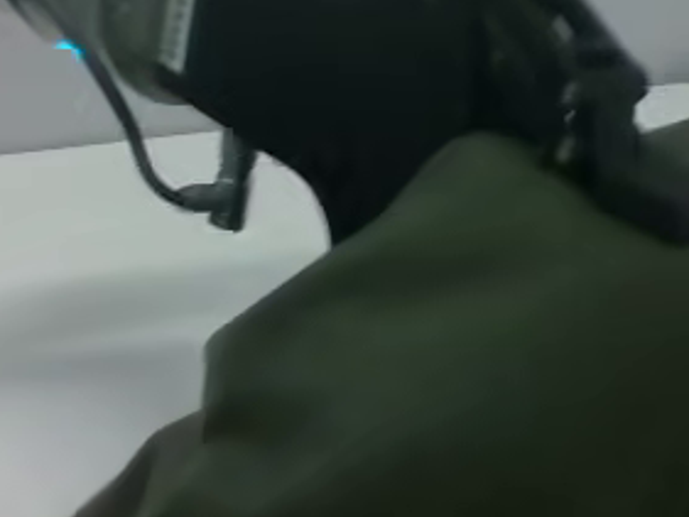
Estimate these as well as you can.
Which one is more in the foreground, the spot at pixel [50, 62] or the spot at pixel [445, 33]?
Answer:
spot at pixel [445, 33]
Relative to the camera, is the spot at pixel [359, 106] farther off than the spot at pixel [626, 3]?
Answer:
Nope.
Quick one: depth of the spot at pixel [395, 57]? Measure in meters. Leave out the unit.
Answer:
0.33
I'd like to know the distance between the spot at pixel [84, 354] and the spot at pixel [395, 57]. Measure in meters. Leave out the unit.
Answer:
0.27
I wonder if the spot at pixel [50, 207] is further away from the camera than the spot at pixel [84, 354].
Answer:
Yep.
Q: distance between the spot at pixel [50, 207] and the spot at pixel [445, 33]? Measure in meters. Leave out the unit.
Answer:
0.43
